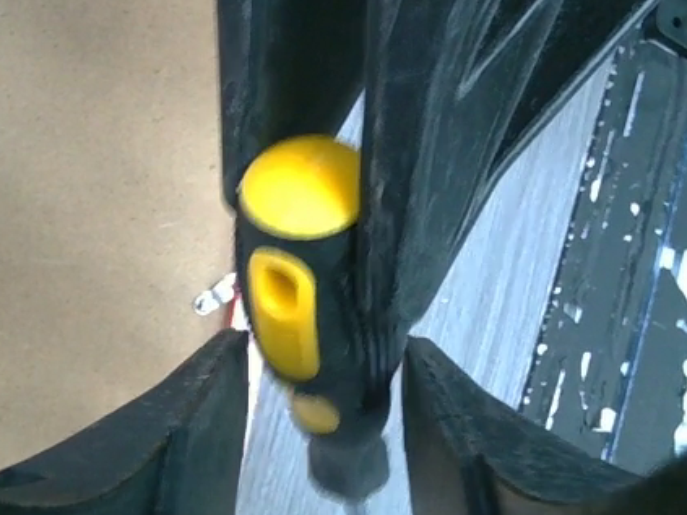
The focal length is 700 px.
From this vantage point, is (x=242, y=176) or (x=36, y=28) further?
(x=36, y=28)

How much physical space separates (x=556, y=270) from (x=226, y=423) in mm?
280

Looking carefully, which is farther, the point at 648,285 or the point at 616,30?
the point at 648,285

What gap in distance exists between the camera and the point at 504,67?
95 millimetres

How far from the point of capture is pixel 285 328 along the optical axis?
0.366 feet

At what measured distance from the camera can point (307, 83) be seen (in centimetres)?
10.8

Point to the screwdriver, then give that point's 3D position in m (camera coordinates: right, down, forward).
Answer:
(302, 298), at (-0.006, 0.006, 0.105)

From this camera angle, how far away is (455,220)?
105mm

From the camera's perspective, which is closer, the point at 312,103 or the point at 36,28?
the point at 312,103

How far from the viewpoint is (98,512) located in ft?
0.173

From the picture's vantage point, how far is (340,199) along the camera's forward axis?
99 mm

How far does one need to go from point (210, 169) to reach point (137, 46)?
55 millimetres

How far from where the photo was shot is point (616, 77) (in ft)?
1.230

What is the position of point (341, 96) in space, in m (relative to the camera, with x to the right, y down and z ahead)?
(0.000, -0.026, 0.114)

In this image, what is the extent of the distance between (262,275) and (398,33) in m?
0.043

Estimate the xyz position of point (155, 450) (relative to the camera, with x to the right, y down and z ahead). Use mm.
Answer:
(-22, 23, 82)

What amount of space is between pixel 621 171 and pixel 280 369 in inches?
12.14

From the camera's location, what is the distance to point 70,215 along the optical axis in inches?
10.29
